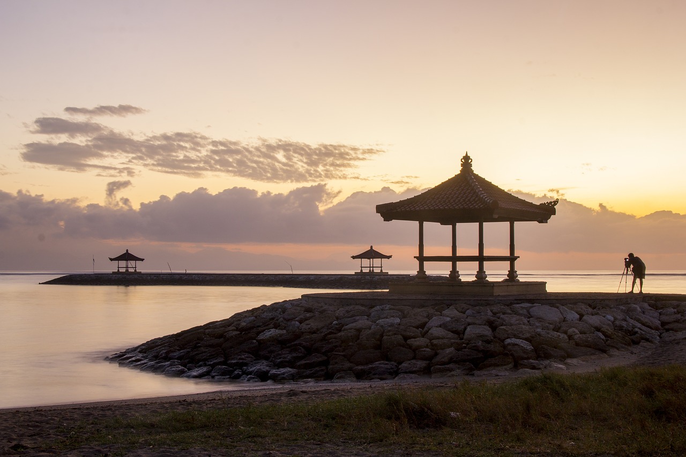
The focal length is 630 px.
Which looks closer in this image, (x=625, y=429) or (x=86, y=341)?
(x=625, y=429)

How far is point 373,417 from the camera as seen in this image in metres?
9.20

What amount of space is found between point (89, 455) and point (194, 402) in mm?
4084

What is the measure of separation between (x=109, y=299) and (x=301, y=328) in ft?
151

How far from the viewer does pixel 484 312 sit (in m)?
17.7

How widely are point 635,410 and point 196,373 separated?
11596 millimetres

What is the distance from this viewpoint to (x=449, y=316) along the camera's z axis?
57.2 ft

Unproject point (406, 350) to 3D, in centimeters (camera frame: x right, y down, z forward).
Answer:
(158, 303, 1566)

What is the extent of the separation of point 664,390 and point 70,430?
8913mm

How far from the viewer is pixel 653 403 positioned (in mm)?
9102

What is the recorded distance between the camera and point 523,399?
9.54m

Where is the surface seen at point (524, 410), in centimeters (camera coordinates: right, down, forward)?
(263, 264, 912)

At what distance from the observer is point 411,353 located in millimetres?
15570

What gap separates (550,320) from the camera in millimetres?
17266

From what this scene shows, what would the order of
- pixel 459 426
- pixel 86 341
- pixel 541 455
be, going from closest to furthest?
pixel 541 455 < pixel 459 426 < pixel 86 341

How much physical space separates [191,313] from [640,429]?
36938 millimetres

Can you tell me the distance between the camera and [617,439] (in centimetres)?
779

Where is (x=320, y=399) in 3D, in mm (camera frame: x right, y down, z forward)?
(-401, 3086, 11344)

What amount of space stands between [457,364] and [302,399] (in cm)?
482

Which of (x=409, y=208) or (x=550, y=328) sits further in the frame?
(x=409, y=208)

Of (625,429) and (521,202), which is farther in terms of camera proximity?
(521,202)

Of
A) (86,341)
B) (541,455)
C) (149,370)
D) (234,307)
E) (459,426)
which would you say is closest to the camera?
(541,455)

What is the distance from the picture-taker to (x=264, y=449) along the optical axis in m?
7.82
